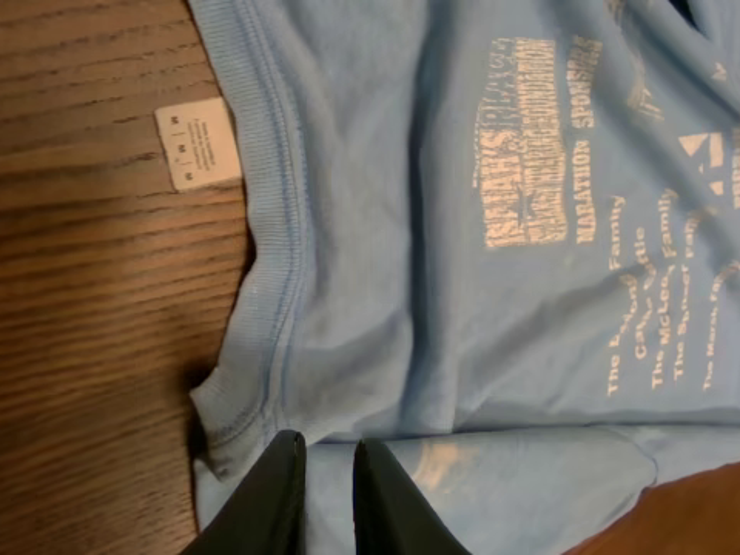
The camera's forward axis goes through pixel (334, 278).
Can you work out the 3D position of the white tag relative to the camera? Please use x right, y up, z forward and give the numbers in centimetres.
(-4.3, 4.9, 15.8)
